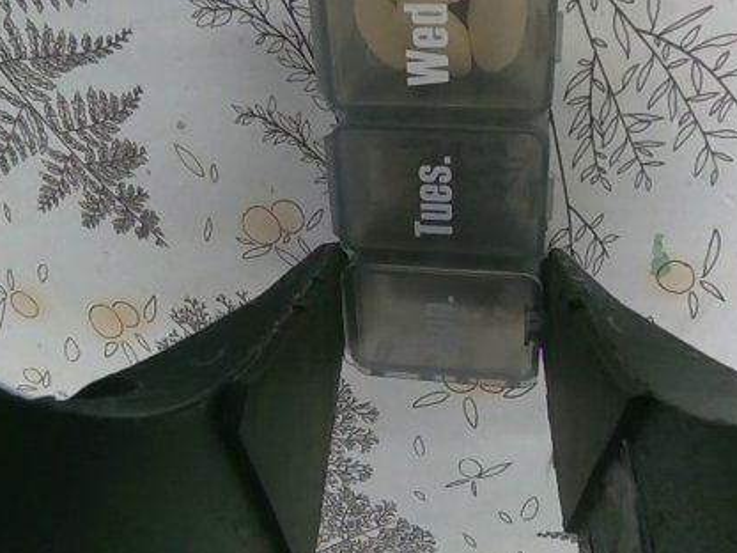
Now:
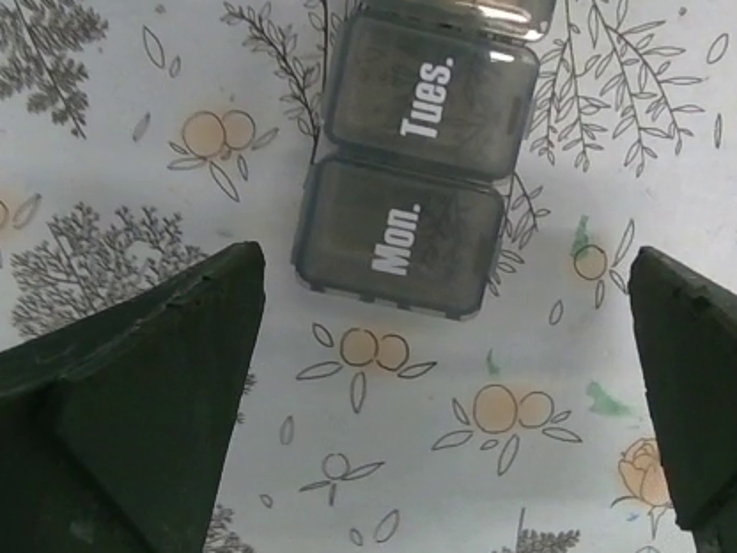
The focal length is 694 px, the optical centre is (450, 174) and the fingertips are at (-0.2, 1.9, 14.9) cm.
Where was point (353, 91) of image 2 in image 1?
[357, 203]
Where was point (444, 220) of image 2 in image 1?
[481, 306]
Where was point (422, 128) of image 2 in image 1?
[436, 227]
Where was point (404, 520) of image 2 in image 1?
[543, 503]
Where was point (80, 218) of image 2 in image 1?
[192, 308]
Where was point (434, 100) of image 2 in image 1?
[441, 199]
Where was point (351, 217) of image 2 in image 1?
[390, 314]
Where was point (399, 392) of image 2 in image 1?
[509, 409]
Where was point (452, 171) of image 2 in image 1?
[478, 260]
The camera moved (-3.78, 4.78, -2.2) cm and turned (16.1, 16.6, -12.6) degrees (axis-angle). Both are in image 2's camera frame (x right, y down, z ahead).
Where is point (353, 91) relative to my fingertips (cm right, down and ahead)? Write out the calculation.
Same point in image 1: (357, 203)
Lens distortion: small
With the camera's turn undone = (357, 203) rotated by (-16.1, -16.6, 12.6) degrees = (99, 369)
Disparity in y = 369 - 91 = 278 px
Pixels from centre = 369 - 174 = 195 px
Depth = (focal length * move down - pixels from centre * move ahead) / disparity = (694 * 4.78 - 195 * (-2.2)) / 278 = (3317.32 - (-429)) / 278 = 3746.32 / 278 = 13.5 cm
Right of the camera = (x - centre x) * depth / focal length = (353 - 450) * 13.5 / 694 = -1.9 cm
Down from the camera = (y - centre y) * depth / focal length = (91 - 174) * 13.5 / 694 = -1.6 cm
Offset = (right, down, depth) - fingertips = (-1.9, -1.6, 13.5) - (-0.2, 1.9, 14.9) = (-1.7, -3.5, -1.4) cm
Is that point where the fingertips would close? no
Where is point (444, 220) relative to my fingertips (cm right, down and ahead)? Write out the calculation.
Same point in image 1: (481, 306)
Lens distortion: small
With the camera's turn undone = (481, 306) rotated by (-16.1, -16.6, 12.6) degrees = (211, 515)
Disparity in y = 515 - 220 = 295 px
Pixels from centre = 515 - 174 = 341 px
Depth = (focal length * move down - pixels from centre * move ahead) / disparity = (694 * 4.78 - 341 * (-2.2)) / 295 = (3317.32 - (-750.2)) / 295 = 4067.52 / 295 = 13.8 cm
Right of the camera = (x - centre x) * depth / focal length = (444 - 450) * 13.8 / 694 = -0.1 cm
Down from the camera = (y - centre y) * depth / focal length = (220 - 174) * 13.8 / 694 = 0.9 cm
Offset = (right, down, depth) - fingertips = (-0.1, 0.9, 13.8) - (-0.2, 1.9, 14.9) = (0.1, -1.0, -1.1) cm
Is that point where the fingertips would close? maybe
